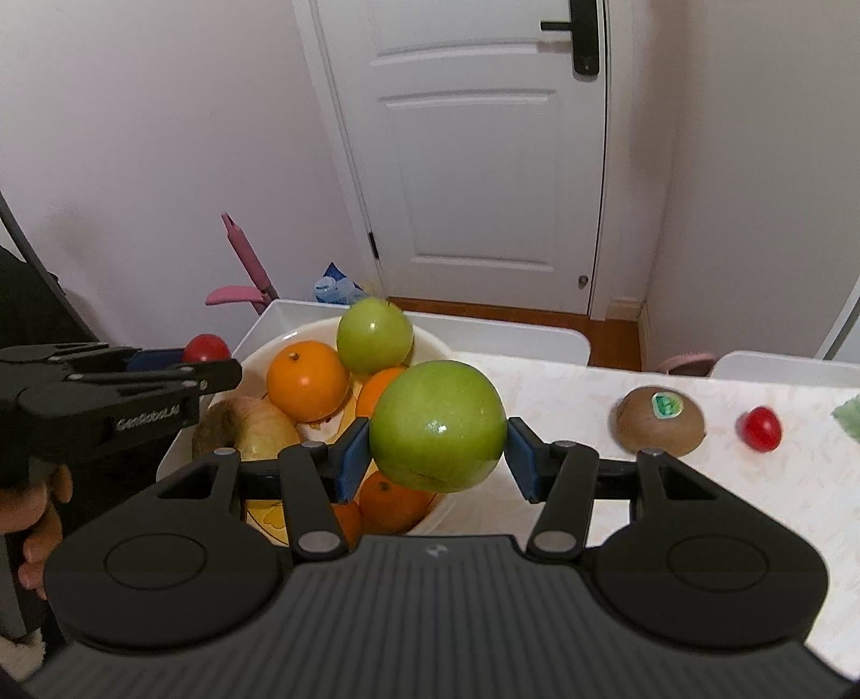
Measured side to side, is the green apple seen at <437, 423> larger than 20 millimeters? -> Yep
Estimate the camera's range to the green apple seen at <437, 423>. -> 110 millimeters
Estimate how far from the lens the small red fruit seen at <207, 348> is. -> 196 millimeters
